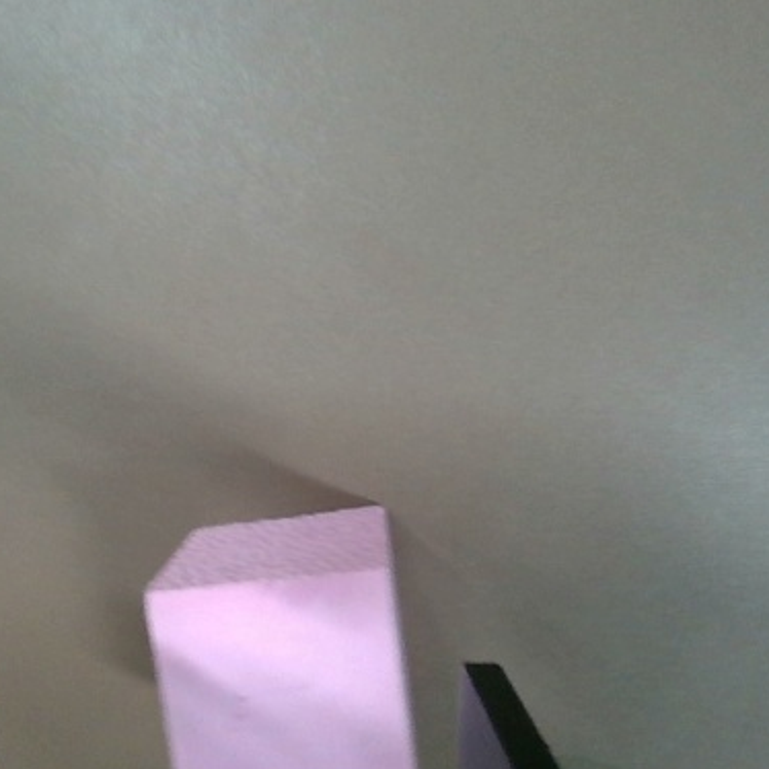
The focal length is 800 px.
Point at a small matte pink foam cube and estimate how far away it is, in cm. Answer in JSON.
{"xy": [272, 617], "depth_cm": 19.1}
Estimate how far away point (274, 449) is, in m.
0.245
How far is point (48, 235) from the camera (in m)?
0.242
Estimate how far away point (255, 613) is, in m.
0.191
